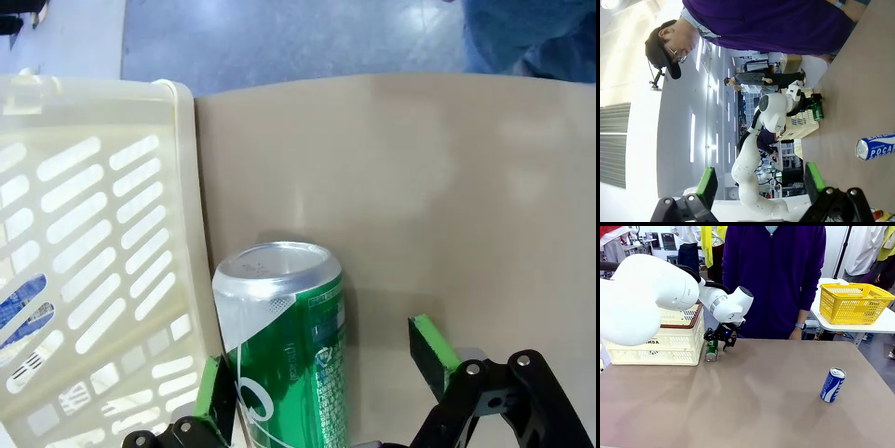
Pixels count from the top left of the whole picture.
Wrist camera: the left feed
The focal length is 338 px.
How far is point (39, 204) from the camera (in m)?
0.091
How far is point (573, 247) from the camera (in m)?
0.105
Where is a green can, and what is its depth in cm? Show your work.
Position in the image: (289, 355)
Opposite edges: (225, 346), (345, 344)
Size in pixels = sqrt((345 - 225)^2 + (346 - 344)^2) = 120 px
Physical size: about 4.3 cm
Distance = focal length * physical size / size in pixels = 338 * 4.3 / 120 = 12.1 cm
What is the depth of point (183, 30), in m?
1.113
